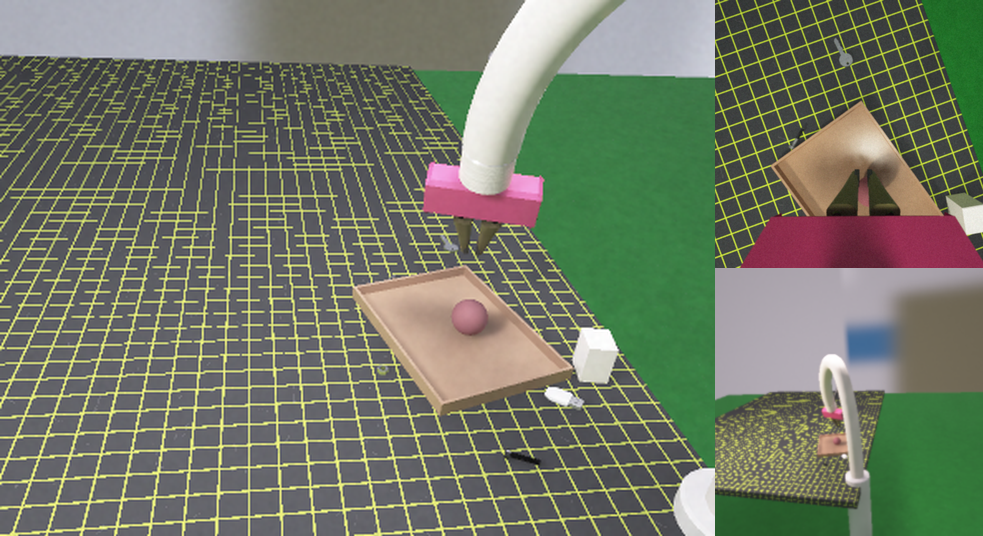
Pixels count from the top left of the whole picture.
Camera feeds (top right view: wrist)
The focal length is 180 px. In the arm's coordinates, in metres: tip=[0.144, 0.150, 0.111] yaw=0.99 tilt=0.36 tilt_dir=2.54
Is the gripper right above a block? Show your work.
Block: at (968, 212)
Going straight down, the gripper lands at: (863, 160)
Gap right in the picture ≈ 0.130 m
Gap up in the picture ≈ -0.059 m
Picture right, in the arm's axes = (cos(yaw), sin(yaw)) = (cos(0.99), sin(0.99)) = (0.549, 0.836)
Picture up, in the arm's axes = (-sin(yaw), cos(yaw)) = (-0.836, 0.549)
Move = gap right × picture right + gap up × picture up = 0.130 × (0.549, 0.836) + (-0.059) × (-0.836, 0.549) = (0.121, 0.076) m
New position = tip + move = (0.144, 0.150) + (0.121, 0.076) = (0.265, 0.226) m
Distance to move = √(0.121² + 0.076²) = 0.143 m
Lined up (within 0.02 m)? 0.143 ≥ 0.02, so no
